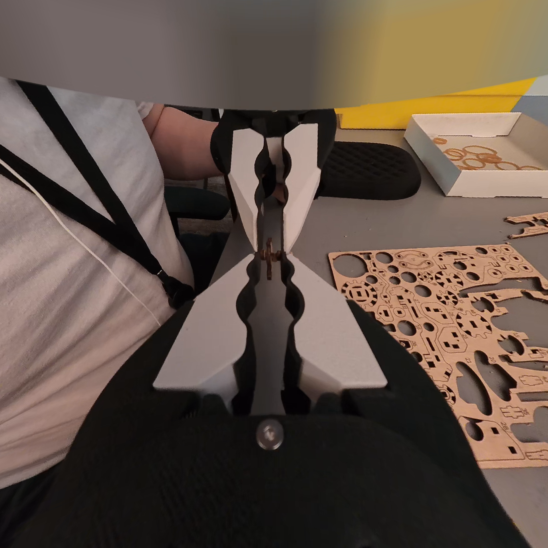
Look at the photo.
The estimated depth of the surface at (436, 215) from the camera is 26.4 cm.
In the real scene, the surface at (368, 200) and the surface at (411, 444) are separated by 28.3 cm, point to point.
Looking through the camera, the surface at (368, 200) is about 28.8 cm away.
